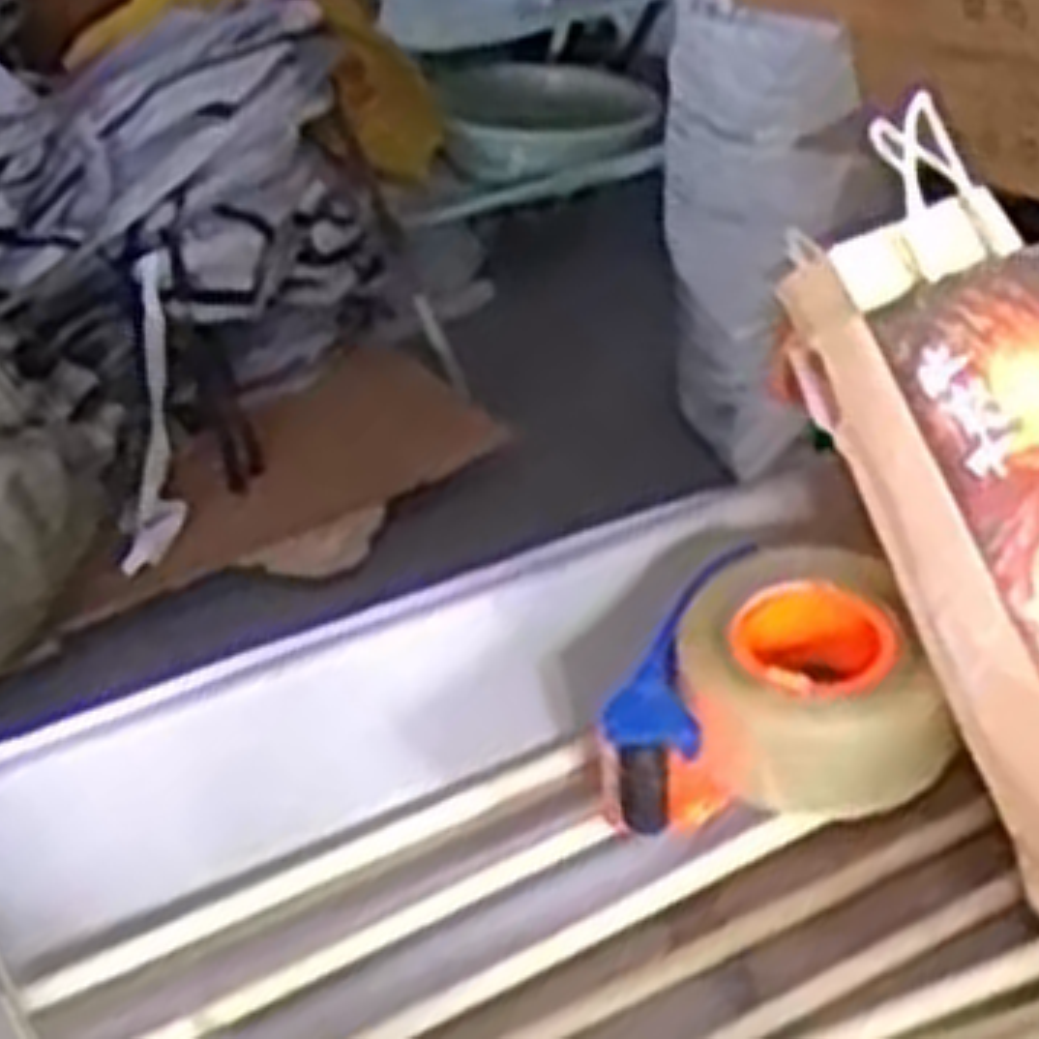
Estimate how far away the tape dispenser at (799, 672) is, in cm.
103.4
